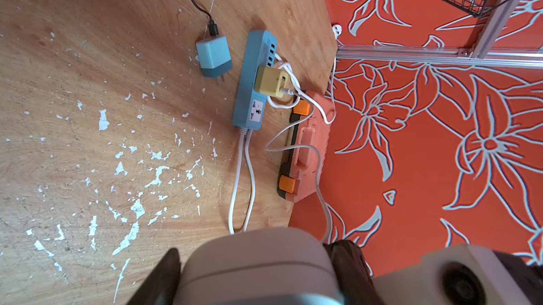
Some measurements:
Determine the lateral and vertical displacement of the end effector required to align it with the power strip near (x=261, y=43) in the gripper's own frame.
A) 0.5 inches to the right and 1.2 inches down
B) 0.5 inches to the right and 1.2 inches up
B
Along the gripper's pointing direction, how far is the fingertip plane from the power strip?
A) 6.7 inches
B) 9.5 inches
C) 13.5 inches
C
